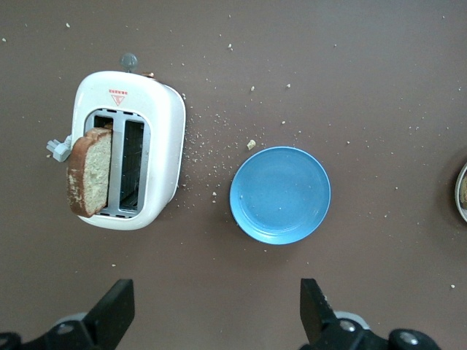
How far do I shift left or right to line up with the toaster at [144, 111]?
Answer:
left 110 millimeters
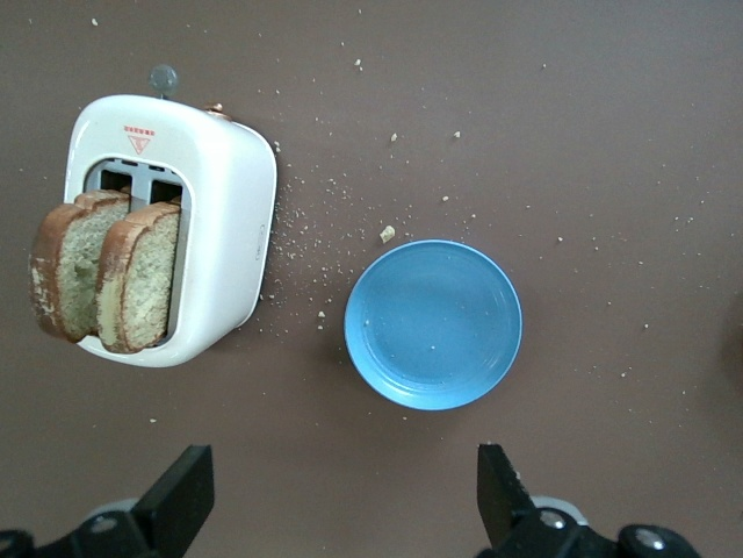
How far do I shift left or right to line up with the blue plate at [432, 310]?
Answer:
right 75 millimeters
